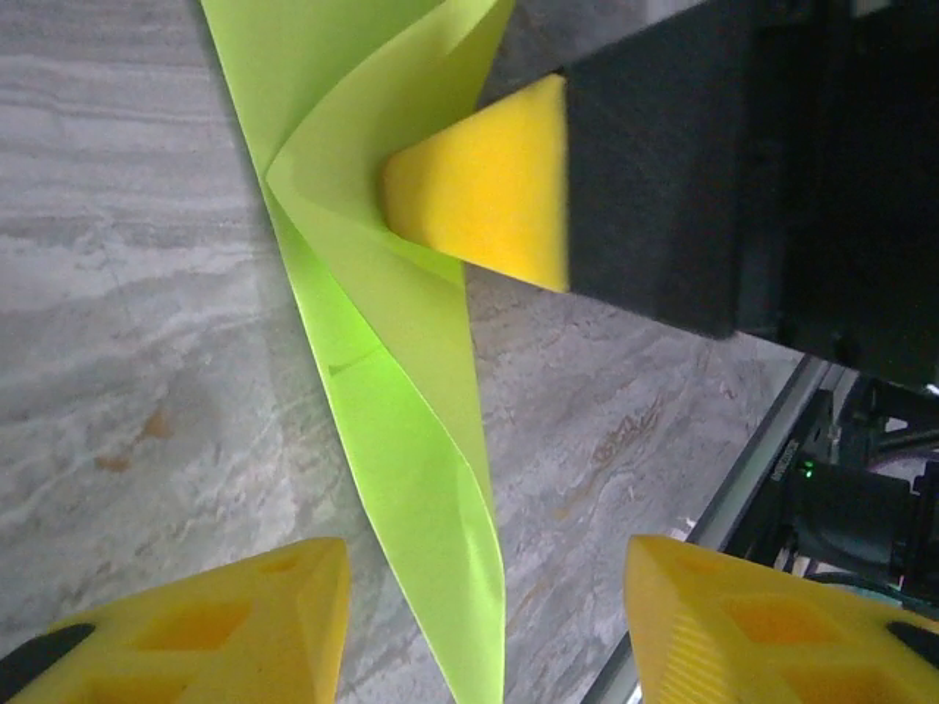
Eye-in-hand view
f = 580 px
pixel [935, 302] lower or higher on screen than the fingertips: higher
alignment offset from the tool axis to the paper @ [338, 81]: 28 millimetres to the left / 71 millimetres up
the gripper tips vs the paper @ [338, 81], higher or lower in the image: lower
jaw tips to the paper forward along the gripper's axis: 49 millimetres
